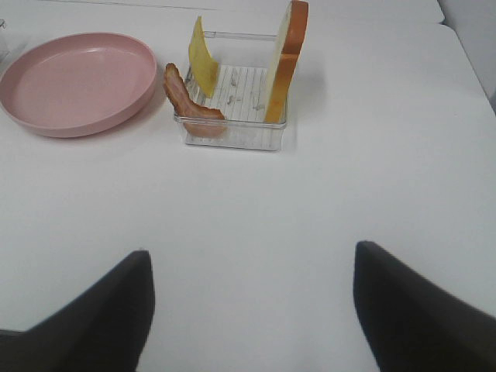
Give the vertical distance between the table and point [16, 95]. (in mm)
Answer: 17 mm
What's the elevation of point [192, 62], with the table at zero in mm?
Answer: 53 mm
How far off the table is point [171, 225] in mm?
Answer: 0 mm
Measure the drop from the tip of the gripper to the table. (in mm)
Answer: 234 mm
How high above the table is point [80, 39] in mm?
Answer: 24 mm
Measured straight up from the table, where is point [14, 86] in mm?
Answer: 21 mm
